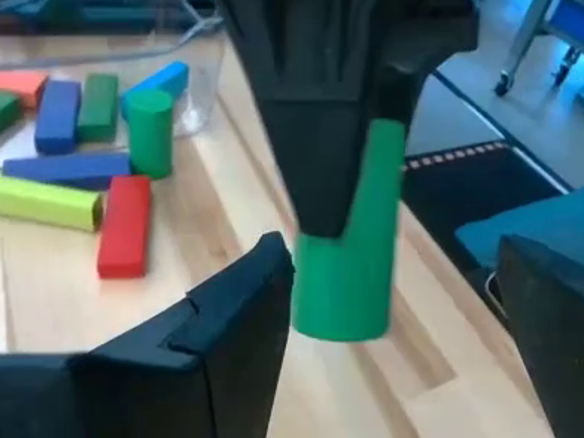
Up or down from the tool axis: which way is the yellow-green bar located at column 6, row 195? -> down
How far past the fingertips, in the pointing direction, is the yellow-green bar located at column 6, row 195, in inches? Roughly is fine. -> 6 inches
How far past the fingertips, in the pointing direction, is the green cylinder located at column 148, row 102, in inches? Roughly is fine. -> 9 inches
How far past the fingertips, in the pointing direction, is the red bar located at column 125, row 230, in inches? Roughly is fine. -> 7 inches
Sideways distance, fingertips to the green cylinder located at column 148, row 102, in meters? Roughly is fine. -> 0.15 meters left
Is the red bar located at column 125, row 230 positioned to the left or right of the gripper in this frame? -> left
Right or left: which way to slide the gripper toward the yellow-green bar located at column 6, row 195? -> left
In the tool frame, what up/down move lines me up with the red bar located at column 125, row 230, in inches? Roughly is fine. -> 3 inches down
